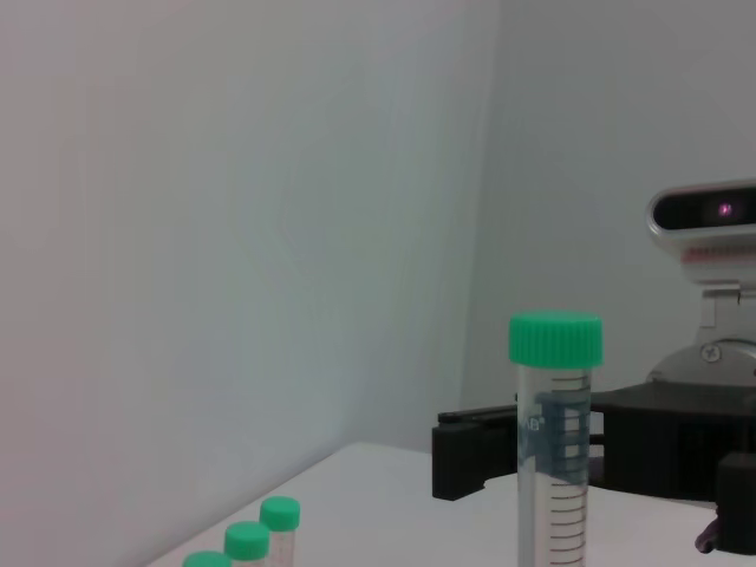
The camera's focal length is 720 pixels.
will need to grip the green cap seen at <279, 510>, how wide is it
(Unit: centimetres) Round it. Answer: 2
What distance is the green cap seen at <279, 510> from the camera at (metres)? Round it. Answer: 0.37
